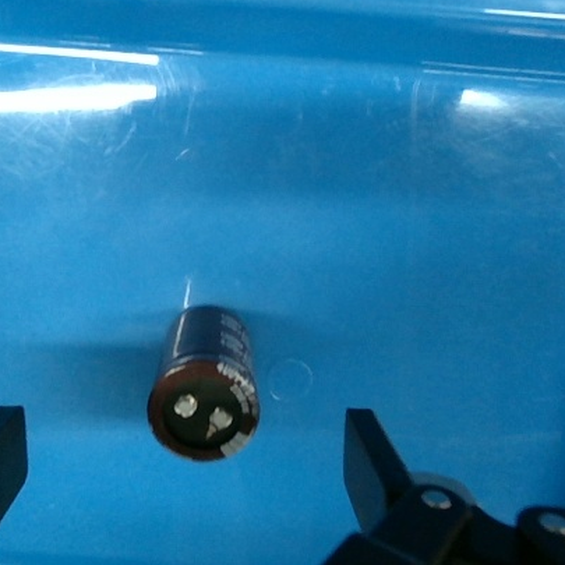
[INFO] estimated depth of the capacitor: 5.6 inches.
[INFO] the blue tray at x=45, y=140 distance from lens: 6.9 inches.
[INFO] horizontal and vertical fingertip correction for the capacitor: Right: 0.3 inches, then up: 0.8 inches.
[INFO] lateral correction for the blue tray: Left.
[INFO] Cam view up-or-down from the tool axis for the blue tray: Up.
